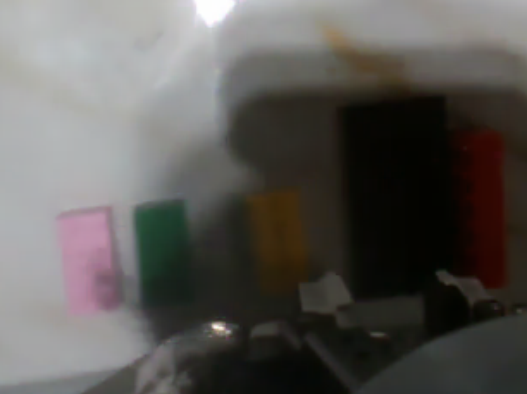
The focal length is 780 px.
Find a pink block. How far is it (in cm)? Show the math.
Location: (92, 272)
Opposite edges: (81, 210), (96, 310)
Apparent size = √((96 - 81)² + (310 - 210)²) = 101 px
True size ≈ 3.3 cm
Distance = focal length · true size / apparent size = 780 · 3.3 / 101 = 25.5 cm
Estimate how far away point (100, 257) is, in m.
0.246
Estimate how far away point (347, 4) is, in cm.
24.6
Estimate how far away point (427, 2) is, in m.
0.246
